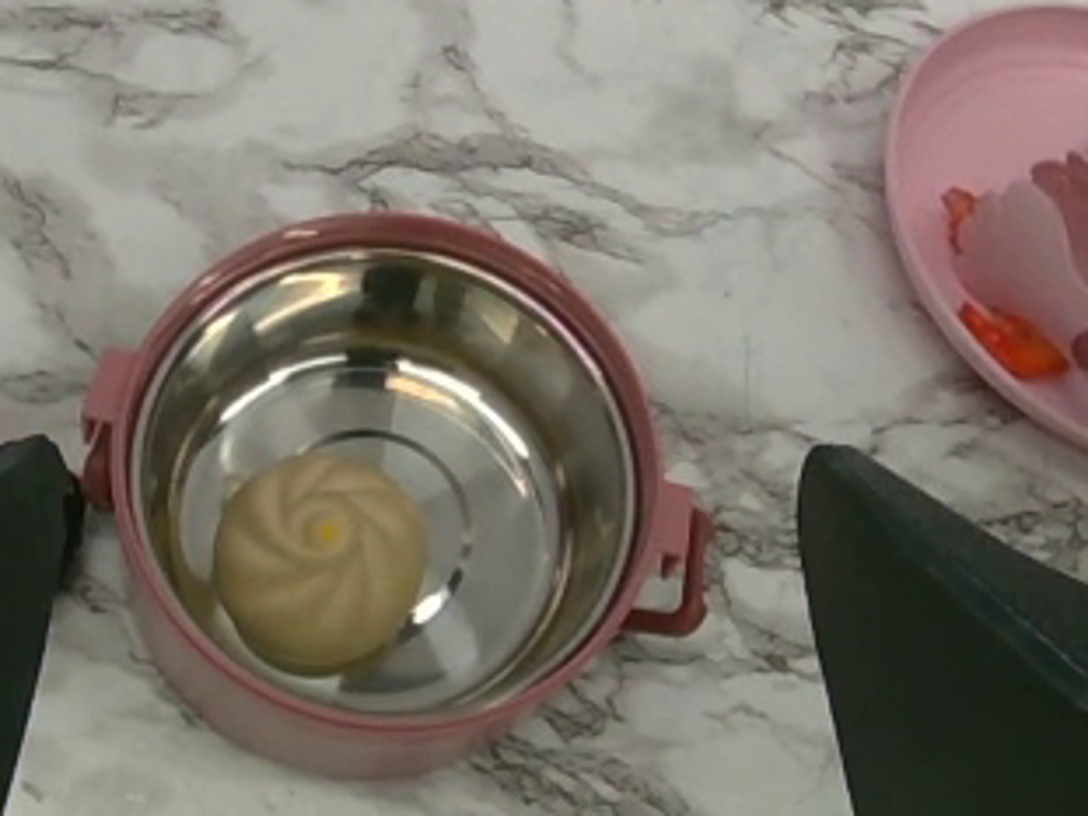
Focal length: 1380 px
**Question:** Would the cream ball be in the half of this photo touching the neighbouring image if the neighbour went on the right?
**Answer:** No

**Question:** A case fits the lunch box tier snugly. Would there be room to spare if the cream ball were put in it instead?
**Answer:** Yes

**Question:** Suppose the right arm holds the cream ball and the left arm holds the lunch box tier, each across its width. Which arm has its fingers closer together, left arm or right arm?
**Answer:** Right arm

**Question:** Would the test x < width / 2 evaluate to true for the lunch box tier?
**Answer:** Yes

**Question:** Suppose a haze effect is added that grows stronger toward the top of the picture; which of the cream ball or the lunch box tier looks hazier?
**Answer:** The cream ball

